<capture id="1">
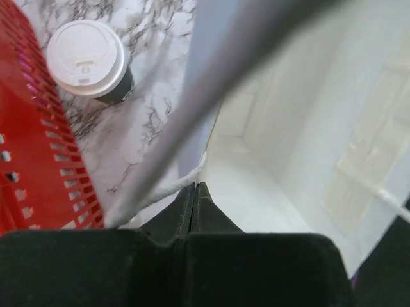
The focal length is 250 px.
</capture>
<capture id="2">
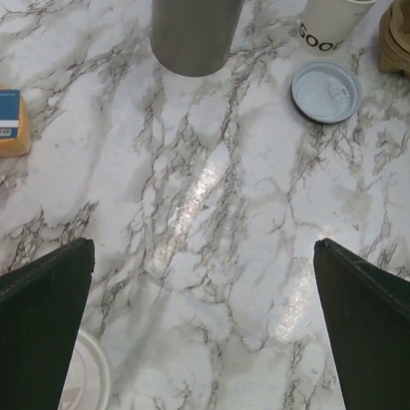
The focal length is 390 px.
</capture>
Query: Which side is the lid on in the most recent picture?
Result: Right.
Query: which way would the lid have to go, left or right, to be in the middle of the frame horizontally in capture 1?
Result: Right.
